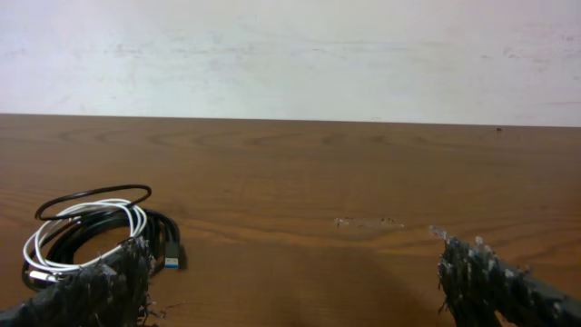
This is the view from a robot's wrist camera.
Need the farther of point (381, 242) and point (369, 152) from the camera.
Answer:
Point (369, 152) is the farther one.
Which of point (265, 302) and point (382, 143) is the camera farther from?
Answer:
That would be point (382, 143).
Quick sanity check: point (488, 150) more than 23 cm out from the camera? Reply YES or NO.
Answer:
YES
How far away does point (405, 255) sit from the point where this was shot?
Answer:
Somewhere near 30.7 cm.
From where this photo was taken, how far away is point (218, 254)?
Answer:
31.5 cm.
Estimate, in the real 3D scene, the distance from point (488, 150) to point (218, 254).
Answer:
It's about 46.1 cm.
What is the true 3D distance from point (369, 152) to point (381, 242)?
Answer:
Straight line: 20.4 cm.
